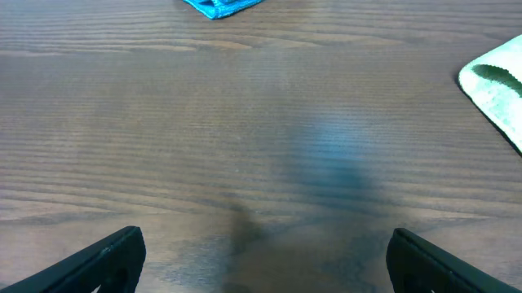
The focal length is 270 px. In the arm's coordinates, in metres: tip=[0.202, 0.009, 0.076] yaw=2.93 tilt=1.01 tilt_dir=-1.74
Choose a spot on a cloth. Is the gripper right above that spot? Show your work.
Cloth: at (490, 76)
Spot straight below the gripper: (270, 271)
Offset right in the image ≈ 0.193 m
Offset up in the image ≈ 0.151 m
Image right, in the arm's axes = (cos(yaw), sin(yaw)) = (cos(2.93), sin(2.93)) = (-0.978, 0.210)
Image up, in the arm's axes = (-sin(yaw), cos(yaw)) = (-0.210, -0.978)
Move = offset right * image right + offset up * image up = 0.193 * (-0.978, 0.210) + 0.151 * (-0.210, -0.978) = (-0.220, -0.107) m
Target = tip + move = (0.202, 0.009) + (-0.220, -0.107) = (-0.018, -0.098) m
Length of the move = sqrt((-0.220)^2 + (-0.107)^2) = 0.245 m
Lined up (within 0.02 m)? 0.245 >= 0.02, so no
